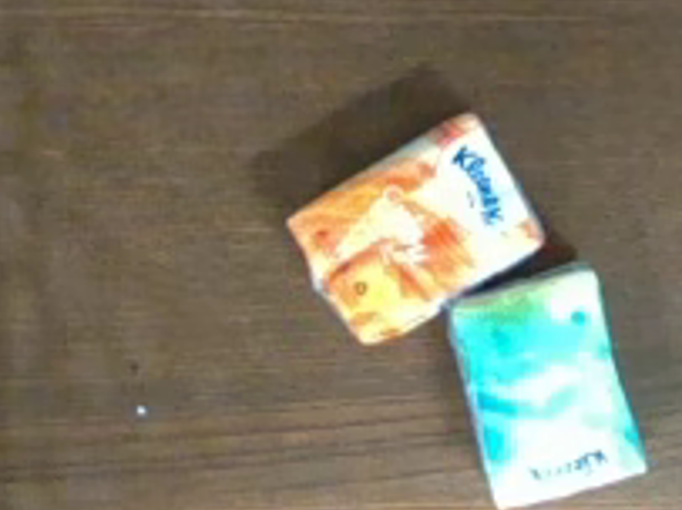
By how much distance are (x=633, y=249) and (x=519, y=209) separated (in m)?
0.052

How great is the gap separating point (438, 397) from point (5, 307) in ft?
0.525

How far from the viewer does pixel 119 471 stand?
415 mm

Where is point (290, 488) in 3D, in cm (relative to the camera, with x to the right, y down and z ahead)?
(-1.7, 8.5, 40.9)

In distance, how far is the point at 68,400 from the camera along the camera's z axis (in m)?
0.416

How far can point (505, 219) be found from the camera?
369mm

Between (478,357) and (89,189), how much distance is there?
0.154 meters

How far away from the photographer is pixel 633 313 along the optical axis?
1.281 feet

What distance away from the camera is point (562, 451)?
366mm

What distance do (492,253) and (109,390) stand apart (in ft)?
0.490

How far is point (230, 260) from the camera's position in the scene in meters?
0.406

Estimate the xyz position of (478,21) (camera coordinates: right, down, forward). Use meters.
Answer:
(0.051, -0.085, 0.390)

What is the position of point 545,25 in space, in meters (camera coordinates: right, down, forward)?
(0.075, -0.083, 0.387)

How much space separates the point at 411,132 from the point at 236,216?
2.76 inches

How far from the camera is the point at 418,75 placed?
1.291ft

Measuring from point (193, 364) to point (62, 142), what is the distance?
0.304 ft

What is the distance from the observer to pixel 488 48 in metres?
0.390

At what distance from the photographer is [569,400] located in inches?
14.32
